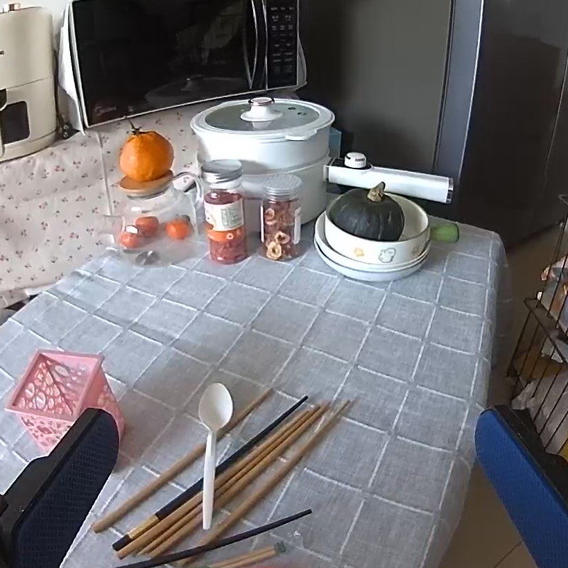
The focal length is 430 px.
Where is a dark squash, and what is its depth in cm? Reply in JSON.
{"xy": [372, 215], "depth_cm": 55.3}
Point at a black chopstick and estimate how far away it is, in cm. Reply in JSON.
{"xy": [218, 544], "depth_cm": 30.9}
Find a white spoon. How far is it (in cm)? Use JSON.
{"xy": [213, 412], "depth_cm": 41.3}
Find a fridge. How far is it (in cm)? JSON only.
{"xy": [460, 36], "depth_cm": 64.3}
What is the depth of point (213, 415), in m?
0.412
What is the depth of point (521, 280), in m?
1.032
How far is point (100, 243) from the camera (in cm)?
79.1
